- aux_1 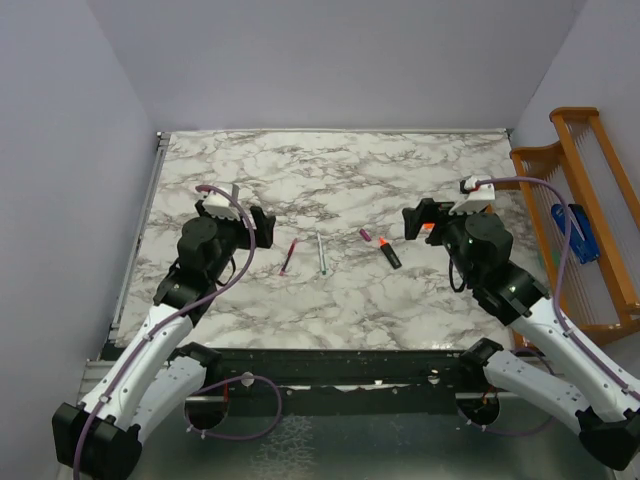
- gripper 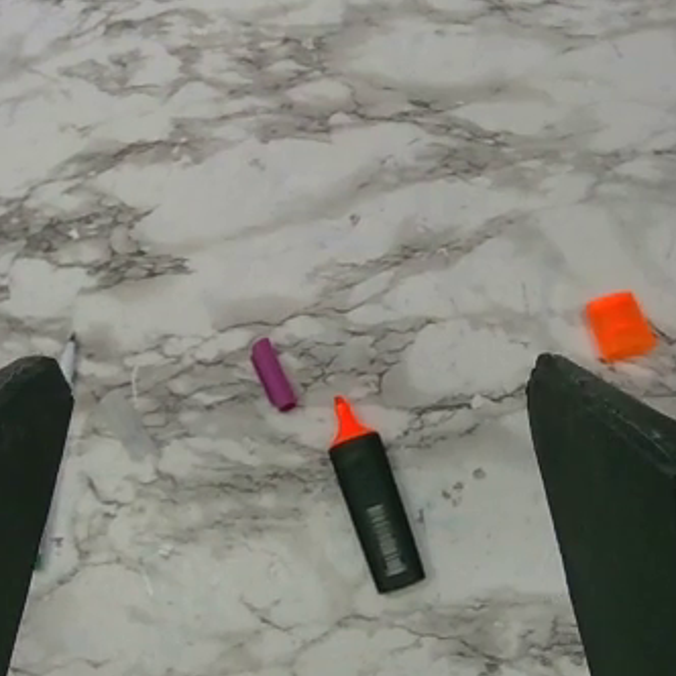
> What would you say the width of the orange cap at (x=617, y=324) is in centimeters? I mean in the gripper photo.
2.9
